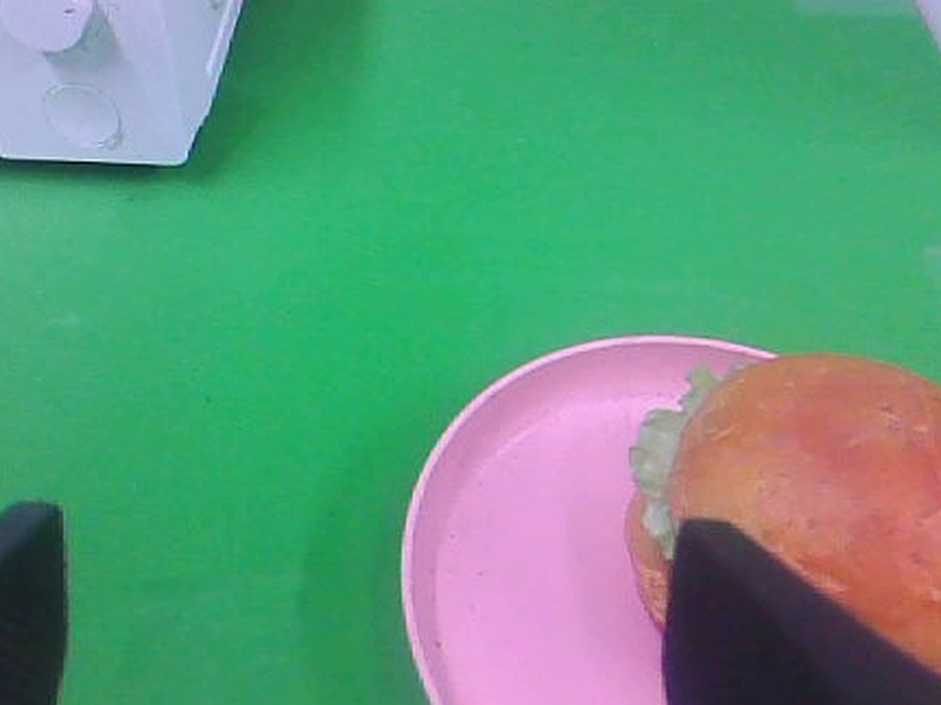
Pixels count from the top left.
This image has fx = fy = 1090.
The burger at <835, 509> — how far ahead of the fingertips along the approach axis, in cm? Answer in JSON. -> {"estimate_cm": 15}
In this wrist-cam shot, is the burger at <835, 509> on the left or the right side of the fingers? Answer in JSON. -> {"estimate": "right"}
